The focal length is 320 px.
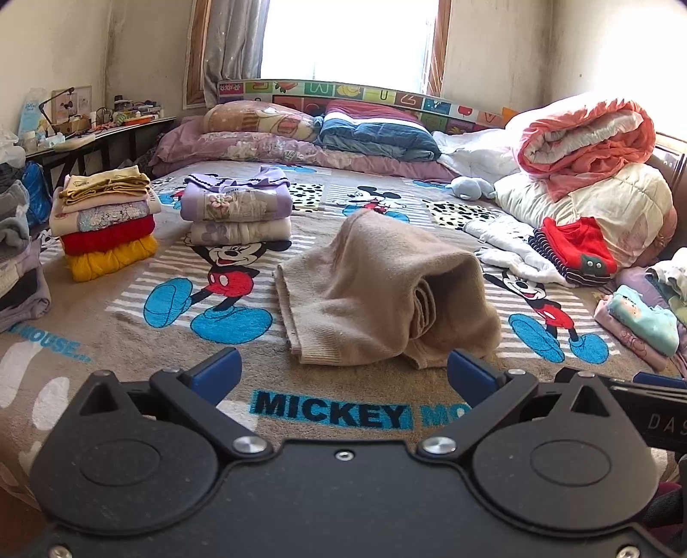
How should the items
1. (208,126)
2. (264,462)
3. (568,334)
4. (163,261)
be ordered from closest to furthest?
1. (264,462)
2. (568,334)
3. (163,261)
4. (208,126)

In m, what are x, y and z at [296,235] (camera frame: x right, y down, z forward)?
(-0.105, -0.090, 0.682)

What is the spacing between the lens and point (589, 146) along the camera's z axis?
74.2cm

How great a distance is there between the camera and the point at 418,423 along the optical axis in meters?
0.31

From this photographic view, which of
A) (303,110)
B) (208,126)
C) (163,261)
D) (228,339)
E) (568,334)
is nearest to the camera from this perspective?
(228,339)

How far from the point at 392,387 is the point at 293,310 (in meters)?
0.17

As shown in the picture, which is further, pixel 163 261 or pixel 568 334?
pixel 163 261

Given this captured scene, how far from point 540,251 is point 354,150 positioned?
93.3 centimetres

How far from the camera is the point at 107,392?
0.241ft

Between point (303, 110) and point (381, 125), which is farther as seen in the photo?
point (303, 110)

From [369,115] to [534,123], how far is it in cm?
88.7

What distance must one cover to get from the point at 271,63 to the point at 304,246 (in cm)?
155.9

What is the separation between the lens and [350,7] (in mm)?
1401

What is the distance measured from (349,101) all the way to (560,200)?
4.056ft

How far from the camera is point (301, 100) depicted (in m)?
1.60

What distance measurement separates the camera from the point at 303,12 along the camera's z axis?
1.40m

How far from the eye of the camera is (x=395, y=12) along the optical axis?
4.646 feet

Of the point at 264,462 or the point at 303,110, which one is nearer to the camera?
the point at 264,462

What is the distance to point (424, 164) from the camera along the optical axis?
4.436 ft

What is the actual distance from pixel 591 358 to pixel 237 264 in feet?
2.12

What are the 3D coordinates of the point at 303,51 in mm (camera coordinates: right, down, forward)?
(-246, -1339, 1542)

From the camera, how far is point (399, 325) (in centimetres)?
36.2

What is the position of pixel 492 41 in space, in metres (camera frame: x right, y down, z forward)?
(0.894, -1.429, 1.395)
